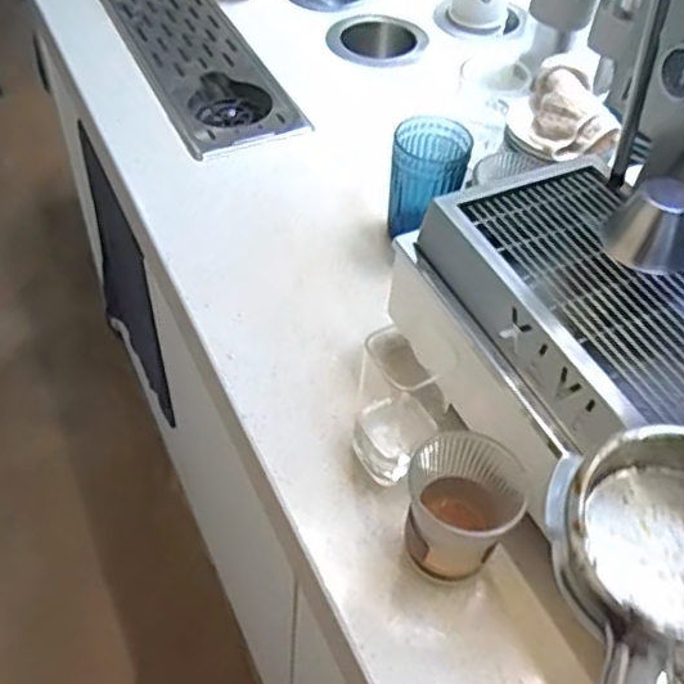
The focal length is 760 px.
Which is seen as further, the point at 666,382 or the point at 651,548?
the point at 666,382

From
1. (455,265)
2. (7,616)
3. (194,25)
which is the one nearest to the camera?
(455,265)

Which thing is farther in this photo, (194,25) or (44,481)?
(44,481)

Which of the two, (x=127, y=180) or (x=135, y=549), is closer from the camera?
(x=127, y=180)

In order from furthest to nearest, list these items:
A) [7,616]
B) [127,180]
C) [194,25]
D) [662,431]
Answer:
[7,616]
[194,25]
[127,180]
[662,431]

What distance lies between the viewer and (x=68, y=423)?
1.631 metres

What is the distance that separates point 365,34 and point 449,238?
60.3 cm

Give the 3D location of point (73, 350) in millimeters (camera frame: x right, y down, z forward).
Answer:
(-623, 19, 1758)

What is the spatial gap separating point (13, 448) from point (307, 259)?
1046 millimetres

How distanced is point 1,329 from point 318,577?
1.468 meters

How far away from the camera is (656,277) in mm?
585

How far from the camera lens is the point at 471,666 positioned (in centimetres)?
55.4

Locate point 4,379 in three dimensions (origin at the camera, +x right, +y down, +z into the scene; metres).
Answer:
(-0.761, 0.086, 1.701)

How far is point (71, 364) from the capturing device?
1739 mm

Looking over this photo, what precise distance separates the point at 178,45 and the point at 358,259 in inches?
18.11

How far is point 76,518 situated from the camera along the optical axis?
1.462 meters

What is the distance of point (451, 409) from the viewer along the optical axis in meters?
0.600

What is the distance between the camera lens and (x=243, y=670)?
129.8 cm

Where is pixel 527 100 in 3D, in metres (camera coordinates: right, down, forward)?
(0.202, -0.263, 0.840)

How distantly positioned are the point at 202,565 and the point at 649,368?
1.058 metres

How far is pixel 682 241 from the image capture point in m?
0.577

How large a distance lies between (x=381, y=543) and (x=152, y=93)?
66.8cm

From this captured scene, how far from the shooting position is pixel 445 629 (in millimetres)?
572
